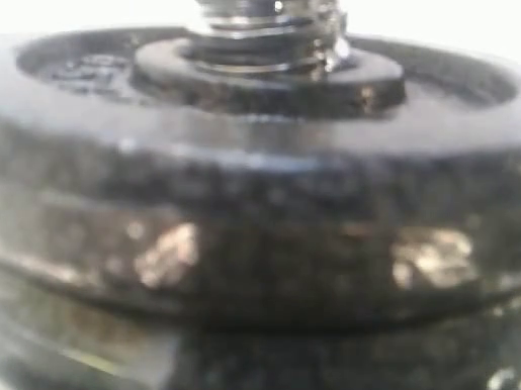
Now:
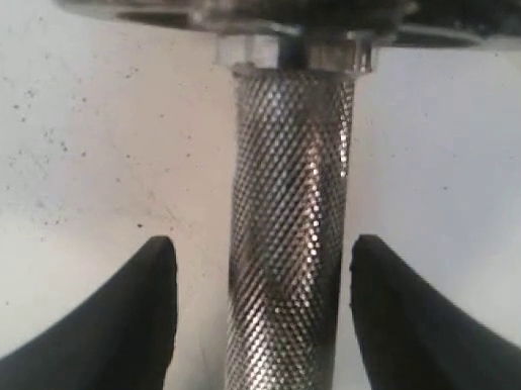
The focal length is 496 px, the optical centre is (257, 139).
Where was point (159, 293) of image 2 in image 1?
on the gripper
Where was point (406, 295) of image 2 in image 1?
on the gripper
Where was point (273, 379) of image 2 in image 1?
out of view
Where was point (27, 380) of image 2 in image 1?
on the gripper
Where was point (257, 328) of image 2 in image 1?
out of view
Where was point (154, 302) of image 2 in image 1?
on the gripper
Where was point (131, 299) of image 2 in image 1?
on the gripper
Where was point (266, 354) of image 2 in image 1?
out of view
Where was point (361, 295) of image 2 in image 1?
on the gripper
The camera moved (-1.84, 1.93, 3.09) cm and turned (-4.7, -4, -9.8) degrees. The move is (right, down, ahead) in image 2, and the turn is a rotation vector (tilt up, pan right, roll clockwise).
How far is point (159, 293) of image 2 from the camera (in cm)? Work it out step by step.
Match in image 1: it moves with the camera, so can't triangulate
Estimated depth ≈ 10.0 cm
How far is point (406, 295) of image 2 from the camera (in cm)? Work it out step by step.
Match in image 1: it moves with the camera, so can't triangulate
Estimated depth ≈ 8.8 cm
